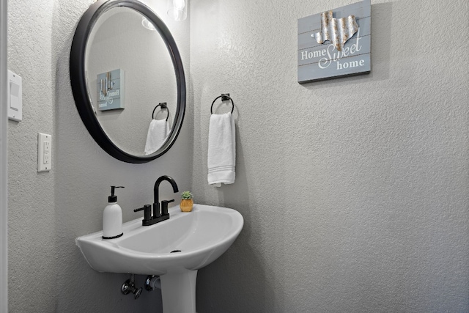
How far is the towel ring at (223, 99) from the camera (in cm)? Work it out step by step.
Endpoints: (210, 107), (234, 107)
True span ≈ 14.2 cm
Span in pixels = 234 - 210 = 24 px
Focal length ≈ 260 px
Distance from the camera = focal length · true span / span in pixels = 260 · 14.2 / 24 = 153.8 cm
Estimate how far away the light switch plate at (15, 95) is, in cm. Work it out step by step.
Endpoints: (15, 72), (15, 120)
True span ≈ 14.3 cm
Span in pixels = 120 - 72 = 48 px
Distance from the camera = focal length · true span / span in pixels = 260 · 14.3 / 48 = 77.5 cm
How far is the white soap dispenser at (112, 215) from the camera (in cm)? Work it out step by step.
Endpoints: (113, 185), (112, 238)
True span ≈ 20.7 cm
Span in pixels = √((113 - 112)² + (238 - 185)²) = 53 px
Distance from the camera = focal length · true span / span in pixels = 260 · 20.7 / 53 = 101.5 cm
